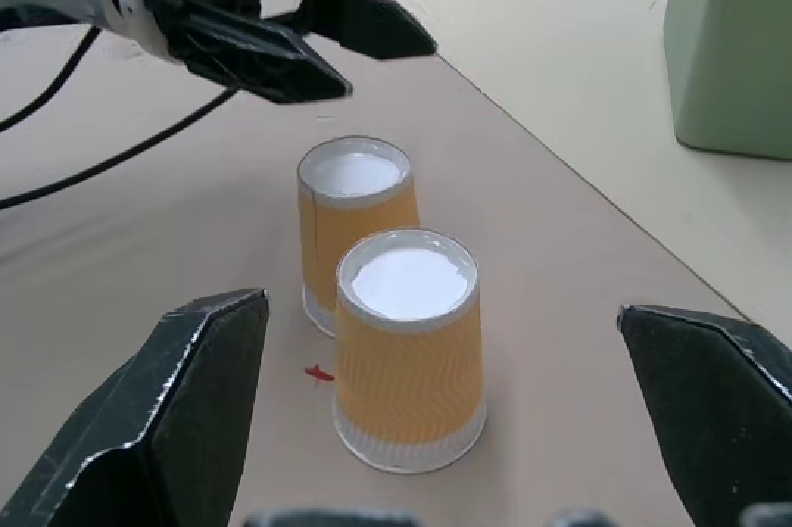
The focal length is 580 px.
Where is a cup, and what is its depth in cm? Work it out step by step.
Location: (408, 407)
Edge pixels: (409, 230), (409, 473)
Size in pixels = 473 - 230 = 243 px
Actual size ≈ 10.0 cm
Distance from the camera = focal length * actual size / size in pixels = 580 * 10.0 / 243 = 23.9 cm
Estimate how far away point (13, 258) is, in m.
0.335
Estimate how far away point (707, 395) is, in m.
0.077
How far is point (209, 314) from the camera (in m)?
0.077
